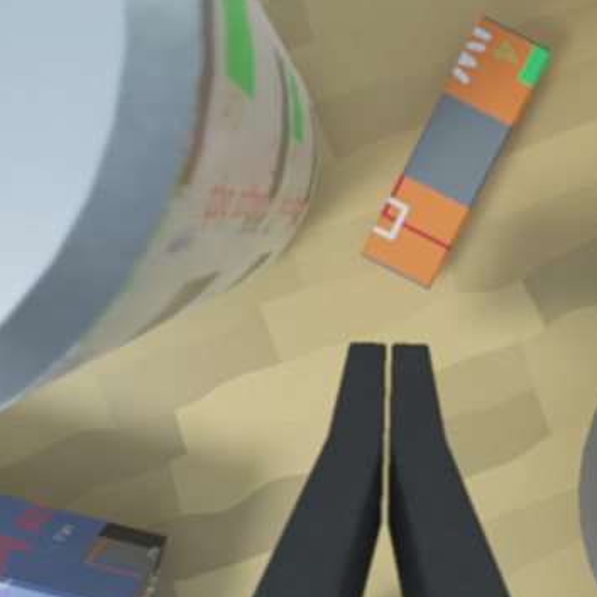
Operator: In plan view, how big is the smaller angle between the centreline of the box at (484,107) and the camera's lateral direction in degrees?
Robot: 63
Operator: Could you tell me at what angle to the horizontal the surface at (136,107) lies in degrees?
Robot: 45
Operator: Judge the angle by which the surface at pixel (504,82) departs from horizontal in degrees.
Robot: 0
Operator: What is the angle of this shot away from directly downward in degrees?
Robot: 9
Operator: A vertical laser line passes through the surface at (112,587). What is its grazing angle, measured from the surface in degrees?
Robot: 0
